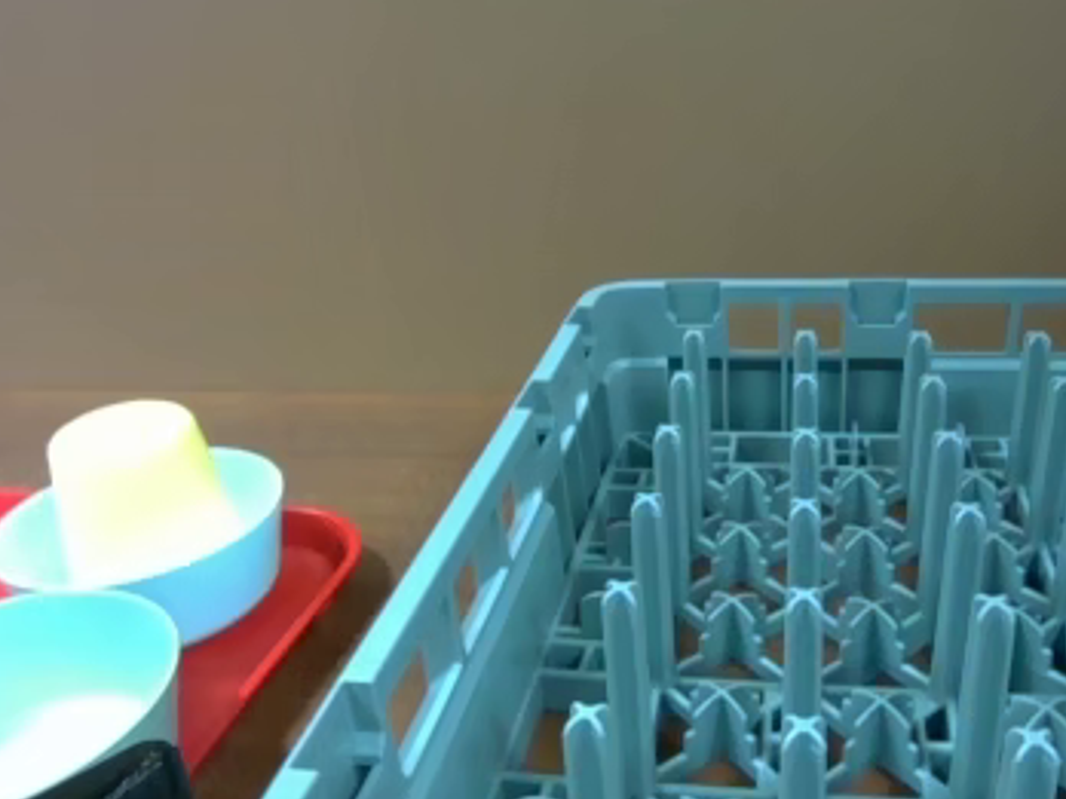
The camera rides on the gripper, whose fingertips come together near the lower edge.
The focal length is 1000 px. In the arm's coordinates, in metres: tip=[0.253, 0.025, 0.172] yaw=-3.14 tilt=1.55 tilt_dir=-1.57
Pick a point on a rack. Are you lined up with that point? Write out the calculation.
Rack: pixel (987, 678)
Spot straight below the gripper: below the picture
Offset right in the picture ≈ 0.083 m
Offset up in the picture ≈ 0.149 m
Picture right, in the arm's axes = (cos(yaw), sin(yaw)) = (cos(-3.14), sin(-3.14)) = (-1.000, -0.002)
Picture up, in the arm's axes = (-sin(yaw), cos(yaw)) = (0.002, -1.000)
Move = offset right * picture right + offset up * picture up = 0.083 * (-1.000, -0.002) + 0.149 * (0.002, -1.000) = (-0.083, -0.149) m
Goal = tip + move = (0.253, 0.025) + (-0.083, -0.149) = (0.170, -0.124) m
Distance to move = sqrt((-0.083)^2 + (-0.149)^2) = 0.171 m
Lined up (within 0.02 m)? 0.171 >= 0.02, so no
